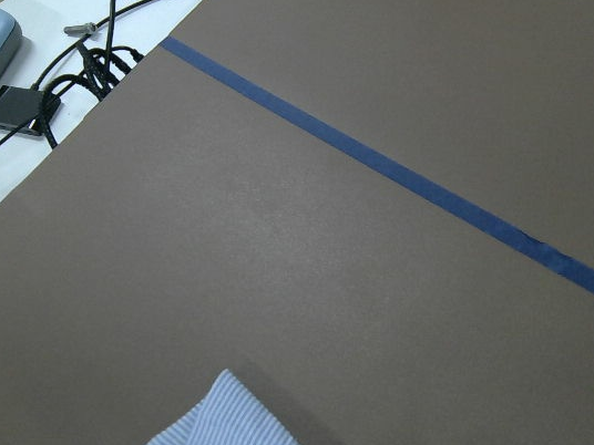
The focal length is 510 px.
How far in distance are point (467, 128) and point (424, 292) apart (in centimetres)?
9.4

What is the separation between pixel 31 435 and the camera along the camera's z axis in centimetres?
25.2

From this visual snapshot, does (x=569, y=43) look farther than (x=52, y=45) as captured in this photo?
No

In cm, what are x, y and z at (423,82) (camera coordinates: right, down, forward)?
(7.2, -8.0, 29.2)

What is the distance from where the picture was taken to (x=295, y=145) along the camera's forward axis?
0.962 feet

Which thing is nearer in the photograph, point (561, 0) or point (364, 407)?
point (364, 407)

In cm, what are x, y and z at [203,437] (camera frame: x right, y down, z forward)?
(-4.1, 9.4, 22.4)

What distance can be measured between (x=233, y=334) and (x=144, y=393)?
51mm

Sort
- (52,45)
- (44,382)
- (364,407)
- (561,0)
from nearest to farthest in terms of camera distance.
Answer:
(364,407)
(44,382)
(561,0)
(52,45)

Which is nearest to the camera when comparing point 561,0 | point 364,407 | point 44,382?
point 364,407

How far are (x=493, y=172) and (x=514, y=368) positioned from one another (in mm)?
97

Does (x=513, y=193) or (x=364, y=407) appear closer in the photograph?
(x=364, y=407)

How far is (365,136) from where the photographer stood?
0.28 meters

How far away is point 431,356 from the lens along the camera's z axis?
0.733ft

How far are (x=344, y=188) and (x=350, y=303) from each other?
0.06 metres

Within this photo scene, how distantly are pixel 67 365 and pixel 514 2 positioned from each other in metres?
0.32

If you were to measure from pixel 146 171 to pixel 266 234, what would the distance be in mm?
91

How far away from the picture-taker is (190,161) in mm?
306

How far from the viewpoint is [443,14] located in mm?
311

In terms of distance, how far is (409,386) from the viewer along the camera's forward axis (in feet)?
0.72

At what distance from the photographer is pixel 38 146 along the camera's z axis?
494 millimetres

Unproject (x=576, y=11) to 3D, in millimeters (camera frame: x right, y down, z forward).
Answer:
(159, -120, 288)

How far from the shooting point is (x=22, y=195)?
12.78 inches
